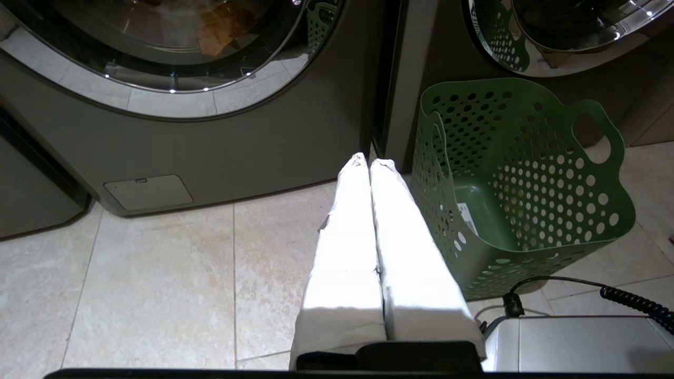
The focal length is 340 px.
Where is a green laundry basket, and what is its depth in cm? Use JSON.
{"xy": [525, 206], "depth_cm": 75.4}
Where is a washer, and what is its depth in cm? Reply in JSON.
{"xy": [195, 101], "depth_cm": 63.8}
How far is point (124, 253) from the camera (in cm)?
79.4
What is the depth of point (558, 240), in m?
0.657
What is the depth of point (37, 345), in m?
0.679
